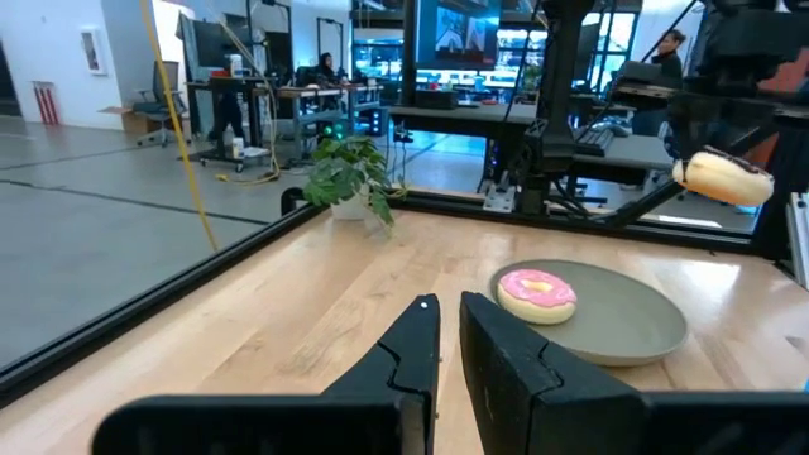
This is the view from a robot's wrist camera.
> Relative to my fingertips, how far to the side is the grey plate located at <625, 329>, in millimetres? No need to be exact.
218 mm right
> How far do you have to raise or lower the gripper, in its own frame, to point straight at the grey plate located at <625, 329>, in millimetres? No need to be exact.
187 mm down
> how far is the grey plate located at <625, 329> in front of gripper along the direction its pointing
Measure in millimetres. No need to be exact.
272 mm
